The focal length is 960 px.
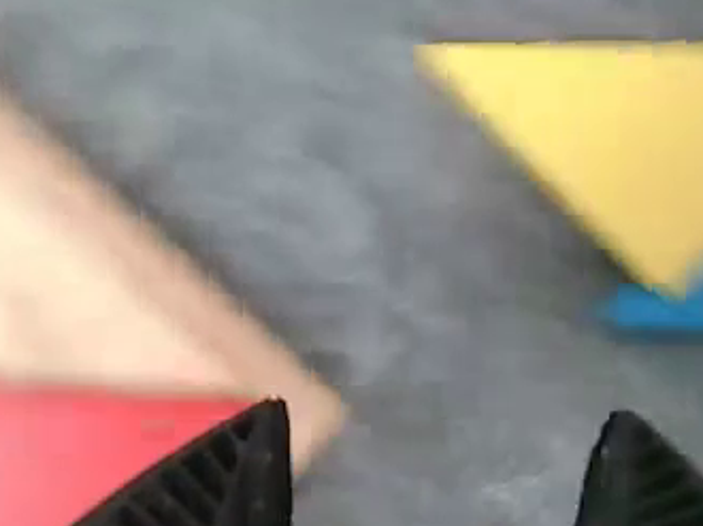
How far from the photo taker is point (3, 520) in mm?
186

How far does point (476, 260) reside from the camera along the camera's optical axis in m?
0.197

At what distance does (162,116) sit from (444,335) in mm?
72

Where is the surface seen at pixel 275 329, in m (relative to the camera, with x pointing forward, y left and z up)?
(0.197, 0.016, -0.014)

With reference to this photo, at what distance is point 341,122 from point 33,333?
0.075 meters

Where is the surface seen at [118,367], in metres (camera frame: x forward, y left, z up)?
(0.194, 0.047, -0.021)

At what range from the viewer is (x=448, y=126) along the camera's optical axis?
0.197m

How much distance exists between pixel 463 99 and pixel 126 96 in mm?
68

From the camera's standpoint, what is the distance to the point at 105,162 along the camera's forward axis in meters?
0.194

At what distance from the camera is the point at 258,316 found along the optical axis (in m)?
0.196

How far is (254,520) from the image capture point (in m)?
0.112

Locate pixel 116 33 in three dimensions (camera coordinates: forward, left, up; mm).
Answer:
(194, 47, 46)

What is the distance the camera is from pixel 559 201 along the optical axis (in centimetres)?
19.8

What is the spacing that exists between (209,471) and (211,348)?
7.9 cm

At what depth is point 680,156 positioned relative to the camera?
18.3 cm

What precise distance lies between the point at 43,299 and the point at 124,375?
0.073 ft

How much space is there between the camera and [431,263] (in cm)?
19.7

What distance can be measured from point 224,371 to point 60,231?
43 millimetres
